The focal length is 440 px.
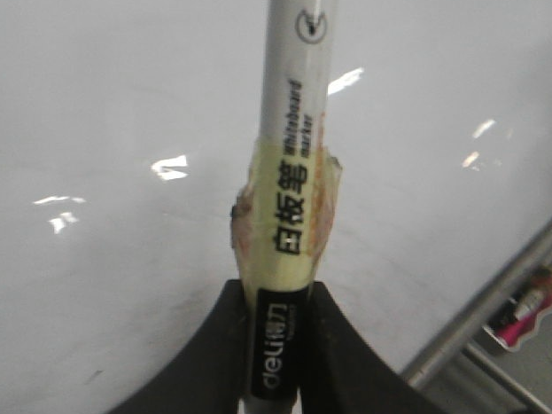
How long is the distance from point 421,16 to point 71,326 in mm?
218

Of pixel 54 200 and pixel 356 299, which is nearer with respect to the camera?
pixel 54 200

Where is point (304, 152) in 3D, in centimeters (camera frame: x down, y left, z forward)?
(-1.2, -0.6, 9.3)

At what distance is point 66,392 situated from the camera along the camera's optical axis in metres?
0.16

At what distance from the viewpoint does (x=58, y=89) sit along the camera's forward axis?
15.4 cm

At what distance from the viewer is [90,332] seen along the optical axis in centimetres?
16.4

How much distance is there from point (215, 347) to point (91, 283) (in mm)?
100

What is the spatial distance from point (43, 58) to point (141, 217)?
0.215ft

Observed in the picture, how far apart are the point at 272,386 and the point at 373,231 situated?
132 mm

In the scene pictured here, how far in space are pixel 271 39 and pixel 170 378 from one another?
6.7cm

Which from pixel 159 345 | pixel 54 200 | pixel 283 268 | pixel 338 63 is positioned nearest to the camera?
pixel 283 268

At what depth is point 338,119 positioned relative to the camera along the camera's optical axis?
0.674ft

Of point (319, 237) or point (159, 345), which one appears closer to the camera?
point (319, 237)

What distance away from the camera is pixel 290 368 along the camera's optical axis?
103mm

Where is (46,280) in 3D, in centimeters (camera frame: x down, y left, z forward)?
(2.6, 8.0, 15.6)

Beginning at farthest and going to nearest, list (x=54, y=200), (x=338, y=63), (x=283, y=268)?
(x=338, y=63) > (x=54, y=200) > (x=283, y=268)

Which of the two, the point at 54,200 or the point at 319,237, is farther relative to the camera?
the point at 54,200

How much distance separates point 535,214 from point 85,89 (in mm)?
283

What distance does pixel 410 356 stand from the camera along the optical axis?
24.1cm

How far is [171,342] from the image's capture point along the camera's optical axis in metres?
0.18

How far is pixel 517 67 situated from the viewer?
0.894 ft

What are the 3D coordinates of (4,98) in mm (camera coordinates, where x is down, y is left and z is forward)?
(-36, 90, 146)

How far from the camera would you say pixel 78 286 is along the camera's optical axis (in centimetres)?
16.1
